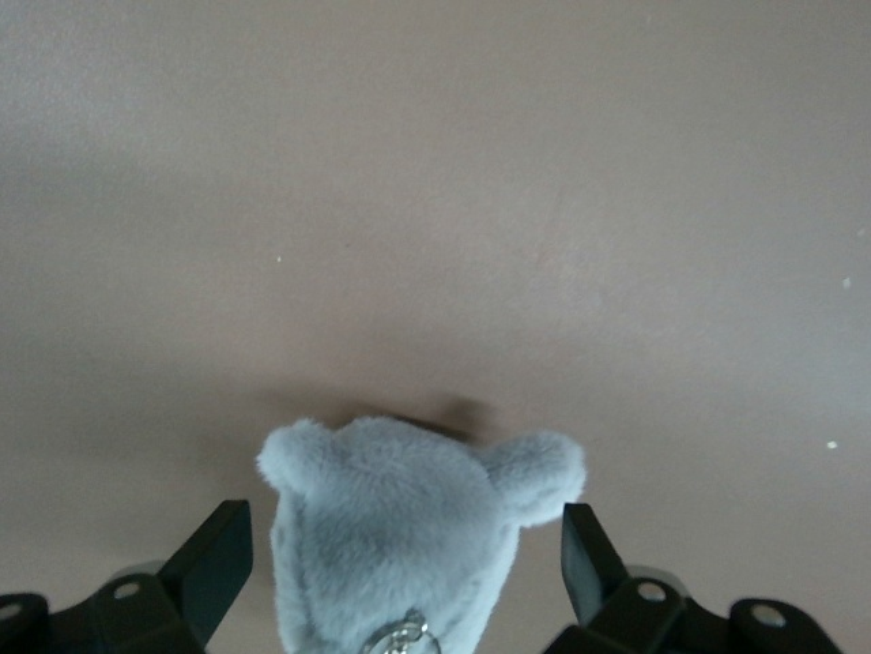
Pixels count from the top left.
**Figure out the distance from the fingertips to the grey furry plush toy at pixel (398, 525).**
It's 17 mm.

